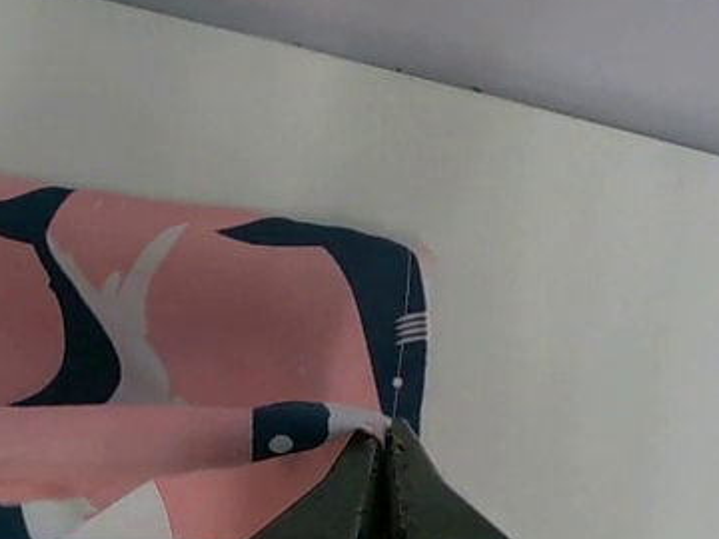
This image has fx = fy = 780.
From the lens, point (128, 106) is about 28 cm away.
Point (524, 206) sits 30 cm from the camera.
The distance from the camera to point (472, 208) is 29 cm.
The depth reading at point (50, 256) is 26 cm.
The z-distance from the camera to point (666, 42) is 27 cm.
